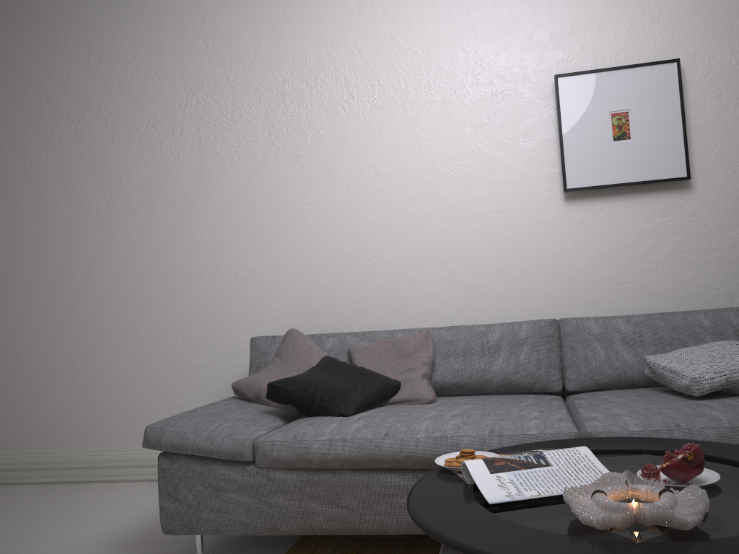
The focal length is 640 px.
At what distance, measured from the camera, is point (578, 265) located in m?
3.13

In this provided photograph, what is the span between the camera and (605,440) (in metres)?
1.78

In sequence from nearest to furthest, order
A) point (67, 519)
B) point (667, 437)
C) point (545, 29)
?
point (667, 437) < point (67, 519) < point (545, 29)

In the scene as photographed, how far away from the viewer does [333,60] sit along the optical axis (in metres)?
3.39

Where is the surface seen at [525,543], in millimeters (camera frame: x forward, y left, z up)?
(1087, -222, -452)

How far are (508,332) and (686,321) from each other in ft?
2.48

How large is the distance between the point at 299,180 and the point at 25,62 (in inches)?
72.6

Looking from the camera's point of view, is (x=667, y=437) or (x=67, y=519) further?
(x=67, y=519)

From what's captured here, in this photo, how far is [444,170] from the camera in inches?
129

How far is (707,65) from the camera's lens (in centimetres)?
304

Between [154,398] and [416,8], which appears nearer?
[416,8]

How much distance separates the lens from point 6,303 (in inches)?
147

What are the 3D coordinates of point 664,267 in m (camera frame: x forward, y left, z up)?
(3.06, -1.29, 0.05)

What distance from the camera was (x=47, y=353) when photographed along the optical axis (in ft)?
12.0

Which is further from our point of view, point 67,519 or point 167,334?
point 167,334

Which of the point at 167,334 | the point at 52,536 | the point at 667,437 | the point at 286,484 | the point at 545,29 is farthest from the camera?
the point at 167,334

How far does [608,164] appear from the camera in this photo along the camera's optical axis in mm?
3055

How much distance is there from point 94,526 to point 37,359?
4.28 feet

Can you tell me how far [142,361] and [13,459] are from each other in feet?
3.18

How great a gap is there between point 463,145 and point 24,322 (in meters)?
2.70

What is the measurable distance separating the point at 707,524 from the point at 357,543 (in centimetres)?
149

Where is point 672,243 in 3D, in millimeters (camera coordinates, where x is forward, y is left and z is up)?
(3053, -1324, 164)

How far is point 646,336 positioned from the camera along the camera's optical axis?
8.98ft
